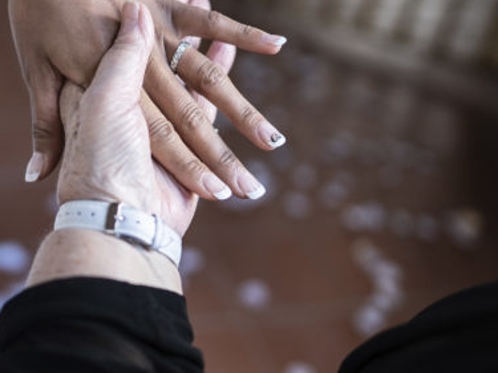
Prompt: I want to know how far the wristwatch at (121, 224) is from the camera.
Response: The wristwatch at (121, 224) is at a depth of 40 centimeters.

